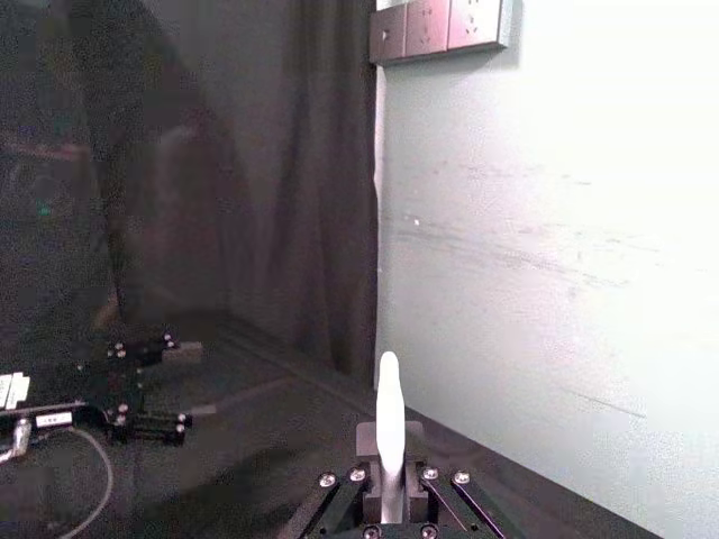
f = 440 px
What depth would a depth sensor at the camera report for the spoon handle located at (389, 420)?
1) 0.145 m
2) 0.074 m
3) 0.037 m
1) 0.145 m
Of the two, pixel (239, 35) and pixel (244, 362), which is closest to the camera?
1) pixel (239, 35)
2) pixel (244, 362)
2) pixel (244, 362)
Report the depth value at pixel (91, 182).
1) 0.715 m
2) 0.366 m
1) 0.715 m
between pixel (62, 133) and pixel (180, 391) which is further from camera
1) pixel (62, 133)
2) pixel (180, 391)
1) pixel (62, 133)
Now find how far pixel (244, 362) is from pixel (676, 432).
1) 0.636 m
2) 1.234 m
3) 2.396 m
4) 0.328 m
1) 0.636 m
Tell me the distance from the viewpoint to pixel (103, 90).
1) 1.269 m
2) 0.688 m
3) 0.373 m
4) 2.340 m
2) 0.688 m
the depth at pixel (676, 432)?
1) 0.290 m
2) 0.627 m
2) 0.627 m
